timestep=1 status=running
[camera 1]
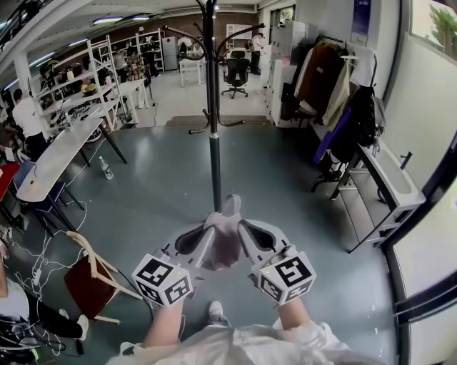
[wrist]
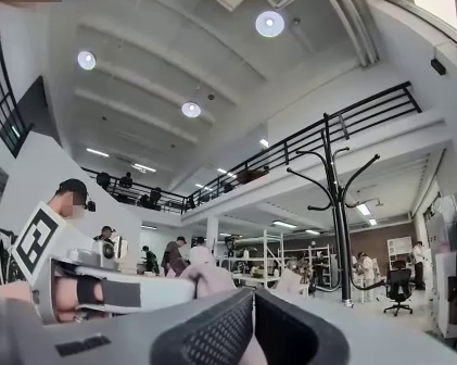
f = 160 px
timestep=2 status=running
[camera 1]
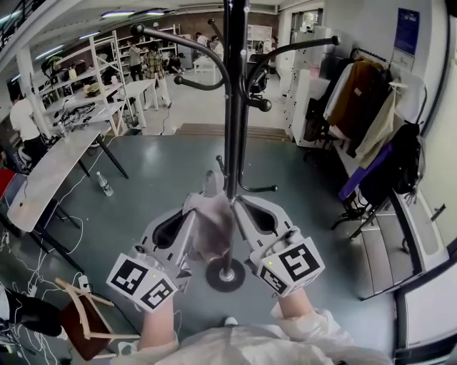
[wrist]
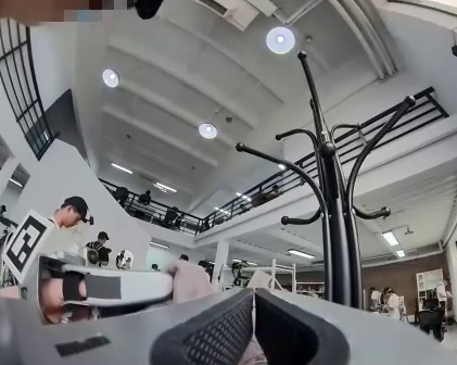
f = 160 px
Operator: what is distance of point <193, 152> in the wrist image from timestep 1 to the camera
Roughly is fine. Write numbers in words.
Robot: Seven hundred forty-one centimetres
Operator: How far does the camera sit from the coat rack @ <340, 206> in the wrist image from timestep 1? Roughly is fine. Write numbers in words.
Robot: Fifty-two centimetres
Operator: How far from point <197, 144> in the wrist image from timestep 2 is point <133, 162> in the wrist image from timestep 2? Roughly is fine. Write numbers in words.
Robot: Three hundred sixty-five centimetres
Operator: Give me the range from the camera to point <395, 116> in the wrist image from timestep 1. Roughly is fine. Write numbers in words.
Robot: One hundred sixty-eight centimetres
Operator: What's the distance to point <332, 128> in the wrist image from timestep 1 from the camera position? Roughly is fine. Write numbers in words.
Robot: Two hundred fifty-eight centimetres
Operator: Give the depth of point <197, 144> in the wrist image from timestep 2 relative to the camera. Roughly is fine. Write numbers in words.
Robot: Six hundred forty-eight centimetres
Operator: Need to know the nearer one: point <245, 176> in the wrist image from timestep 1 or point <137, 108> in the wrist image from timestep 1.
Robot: Point <245, 176> in the wrist image from timestep 1
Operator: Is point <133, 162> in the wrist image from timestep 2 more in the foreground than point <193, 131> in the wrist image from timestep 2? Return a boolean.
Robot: False
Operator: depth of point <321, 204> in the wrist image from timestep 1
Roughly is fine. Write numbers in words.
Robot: Three hundred seventy-nine centimetres
